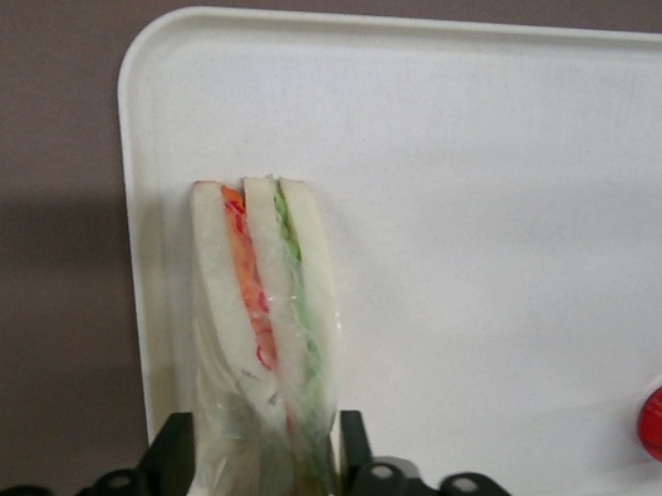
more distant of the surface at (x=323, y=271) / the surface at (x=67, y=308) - the surface at (x=67, y=308)
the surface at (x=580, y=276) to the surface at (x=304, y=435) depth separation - 114 mm
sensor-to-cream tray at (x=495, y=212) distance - 238 mm
